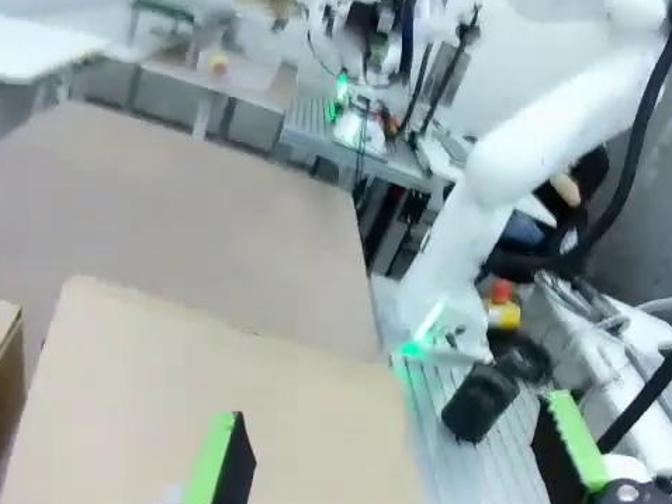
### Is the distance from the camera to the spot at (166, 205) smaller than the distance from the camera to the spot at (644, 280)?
yes

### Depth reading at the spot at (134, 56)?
approximately 1.64 meters

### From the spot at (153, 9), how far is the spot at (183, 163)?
approximately 1.29 meters

